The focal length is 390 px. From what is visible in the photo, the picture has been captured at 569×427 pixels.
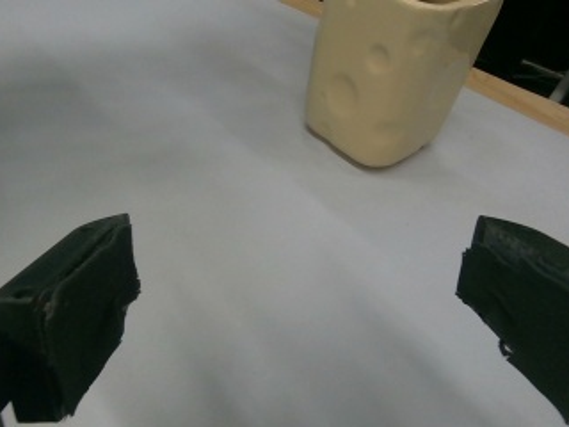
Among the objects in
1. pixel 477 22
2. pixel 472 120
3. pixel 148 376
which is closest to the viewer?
pixel 148 376

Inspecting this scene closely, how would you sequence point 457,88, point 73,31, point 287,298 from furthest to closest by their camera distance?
point 73,31 → point 457,88 → point 287,298

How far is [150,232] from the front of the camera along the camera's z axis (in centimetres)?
21.6

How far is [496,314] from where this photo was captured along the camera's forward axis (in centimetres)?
8.3

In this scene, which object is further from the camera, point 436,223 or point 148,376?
point 436,223

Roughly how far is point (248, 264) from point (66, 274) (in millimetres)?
149

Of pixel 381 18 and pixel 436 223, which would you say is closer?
pixel 381 18

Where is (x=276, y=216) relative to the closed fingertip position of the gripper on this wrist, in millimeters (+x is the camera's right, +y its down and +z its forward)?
(-7, -5, 123)

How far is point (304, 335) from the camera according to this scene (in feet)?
0.610

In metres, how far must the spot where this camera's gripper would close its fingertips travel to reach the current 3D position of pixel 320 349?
0.091

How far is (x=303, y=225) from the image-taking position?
0.768 feet

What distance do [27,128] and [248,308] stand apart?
0.694 ft

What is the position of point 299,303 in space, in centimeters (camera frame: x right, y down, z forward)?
(0.7, 4.6, 19.7)

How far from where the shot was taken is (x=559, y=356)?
0.070 m

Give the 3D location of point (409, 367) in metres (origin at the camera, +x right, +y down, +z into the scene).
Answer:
(0.057, 0.071, 0.182)

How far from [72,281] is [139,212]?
0.171 m

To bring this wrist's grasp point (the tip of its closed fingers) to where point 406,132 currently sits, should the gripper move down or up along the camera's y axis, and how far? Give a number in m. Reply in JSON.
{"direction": "up", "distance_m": 0.058}

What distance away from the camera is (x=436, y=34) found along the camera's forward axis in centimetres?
20.3

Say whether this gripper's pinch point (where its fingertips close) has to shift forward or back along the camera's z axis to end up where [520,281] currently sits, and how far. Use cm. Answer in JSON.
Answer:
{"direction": "back", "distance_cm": 3.6}

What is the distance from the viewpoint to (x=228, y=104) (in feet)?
1.029

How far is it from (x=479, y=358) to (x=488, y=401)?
0.77 inches

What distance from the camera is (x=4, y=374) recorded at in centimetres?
5.8

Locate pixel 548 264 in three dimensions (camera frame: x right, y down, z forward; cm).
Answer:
(4.6, 0.9, 7.1)

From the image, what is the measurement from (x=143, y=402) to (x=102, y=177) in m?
0.145

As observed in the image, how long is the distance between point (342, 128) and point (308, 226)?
0.076 metres

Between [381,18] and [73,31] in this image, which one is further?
[73,31]

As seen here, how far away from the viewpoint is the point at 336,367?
17.7cm
